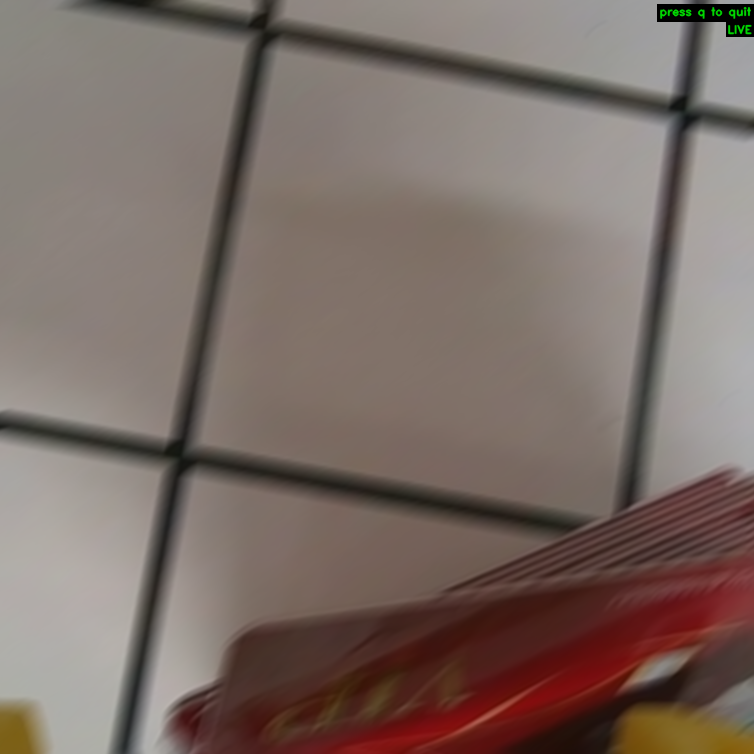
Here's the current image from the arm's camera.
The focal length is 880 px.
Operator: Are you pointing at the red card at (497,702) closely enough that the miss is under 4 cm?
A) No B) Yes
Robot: B)
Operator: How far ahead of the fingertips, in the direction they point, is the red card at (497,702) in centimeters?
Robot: 2.3 cm.
